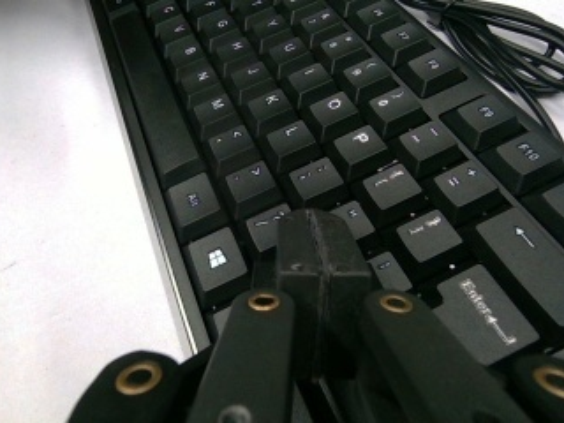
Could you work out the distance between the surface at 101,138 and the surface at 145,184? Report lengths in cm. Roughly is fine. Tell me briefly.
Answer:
~5 cm
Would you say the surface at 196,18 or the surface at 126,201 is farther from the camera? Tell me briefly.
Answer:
The surface at 196,18 is farther.
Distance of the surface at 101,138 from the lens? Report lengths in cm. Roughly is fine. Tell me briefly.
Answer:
The camera is 17 cm from the surface at 101,138.
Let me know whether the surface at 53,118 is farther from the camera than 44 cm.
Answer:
nope
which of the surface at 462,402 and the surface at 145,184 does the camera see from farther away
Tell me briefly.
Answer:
I think the surface at 145,184.
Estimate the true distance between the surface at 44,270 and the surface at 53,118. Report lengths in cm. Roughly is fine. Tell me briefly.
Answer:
8 cm
